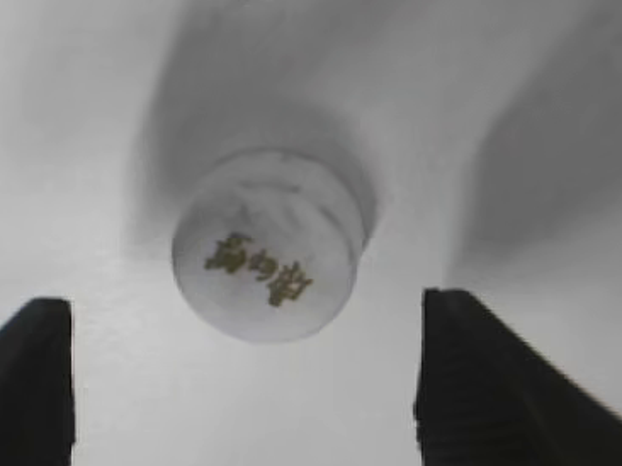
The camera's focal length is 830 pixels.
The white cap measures 2.8 centimeters across.
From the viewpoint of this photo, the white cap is 12.4 centimeters away.
